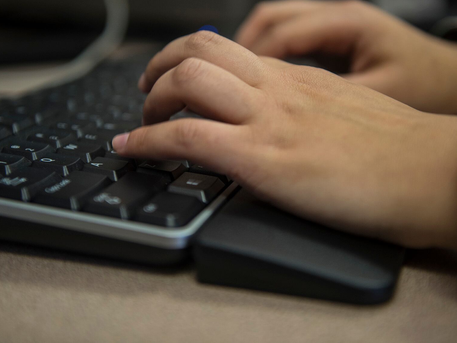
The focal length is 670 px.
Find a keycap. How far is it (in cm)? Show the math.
Pixel: (125, 195)
Edges: (84, 211), (163, 179)
Size in pixels = √((163 − 84)² + (211 − 179)²) = 85 px
True size ≈ 3.3 cm
Distance = focal length × true size ÷ size in pixels = 670 × 3.3 ÷ 85 = 26.0 cm
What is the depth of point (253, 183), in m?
0.27
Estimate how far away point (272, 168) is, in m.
0.26
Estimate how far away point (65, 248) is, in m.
0.26
